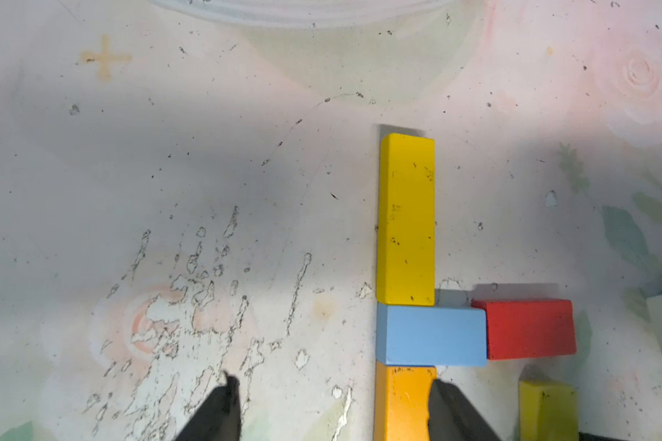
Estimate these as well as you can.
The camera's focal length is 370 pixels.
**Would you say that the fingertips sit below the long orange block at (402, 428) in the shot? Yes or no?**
no

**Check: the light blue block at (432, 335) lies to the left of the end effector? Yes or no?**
no

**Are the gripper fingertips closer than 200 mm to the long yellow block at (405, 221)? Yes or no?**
yes

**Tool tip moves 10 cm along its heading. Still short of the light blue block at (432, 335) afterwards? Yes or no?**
no

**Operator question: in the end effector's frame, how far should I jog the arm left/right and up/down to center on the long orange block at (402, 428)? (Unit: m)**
right: 0.034, down: 0.106

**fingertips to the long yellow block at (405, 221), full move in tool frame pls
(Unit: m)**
right: 0.039, down: 0.029, forward: 0.111

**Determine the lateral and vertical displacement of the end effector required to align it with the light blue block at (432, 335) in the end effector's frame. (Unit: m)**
right: 0.052, down: 0.075

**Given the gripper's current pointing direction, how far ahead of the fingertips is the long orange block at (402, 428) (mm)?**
51

